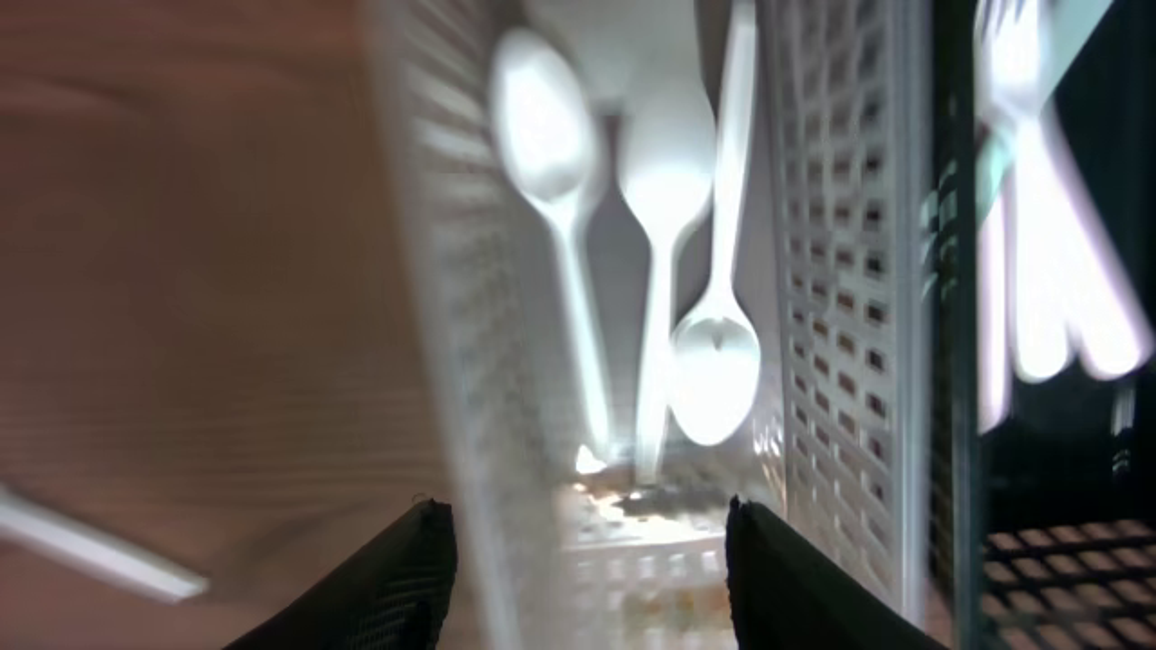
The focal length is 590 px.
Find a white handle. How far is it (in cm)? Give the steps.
Pixel: (660, 295)
Edges: (646, 483), (663, 242)
Apparent size = sqrt((663 - 646)^2 + (483 - 242)^2) = 242 px
Real size ≈ 10.7 cm
Depth = focal length * real size / apparent size = 590 * 10.7 / 242 = 26.1 cm
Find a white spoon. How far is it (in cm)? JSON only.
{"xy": [551, 150], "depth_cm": 23.5}
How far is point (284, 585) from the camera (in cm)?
28.4
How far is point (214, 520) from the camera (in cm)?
27.7
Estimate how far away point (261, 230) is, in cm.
24.8
